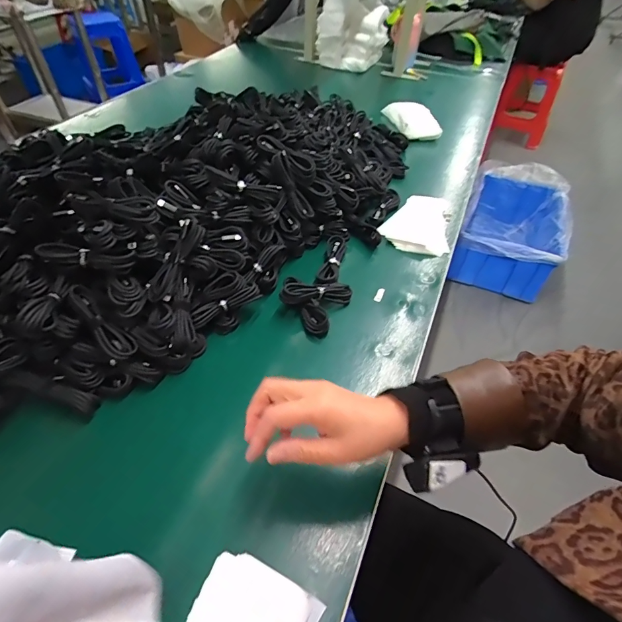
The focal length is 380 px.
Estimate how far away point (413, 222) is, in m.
0.708
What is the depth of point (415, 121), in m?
0.984
